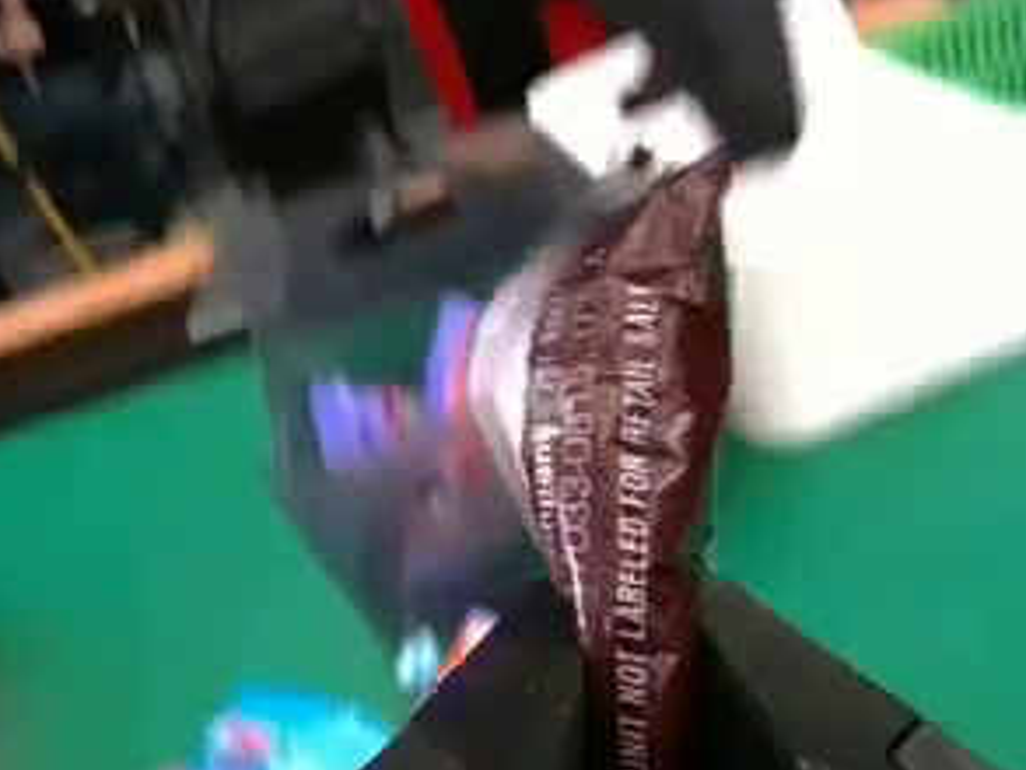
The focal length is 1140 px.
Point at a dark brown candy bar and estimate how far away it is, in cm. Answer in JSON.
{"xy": [625, 498], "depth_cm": 9.2}
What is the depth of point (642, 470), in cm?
9.2
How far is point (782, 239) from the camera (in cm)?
32.6
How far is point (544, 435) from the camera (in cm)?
9.6
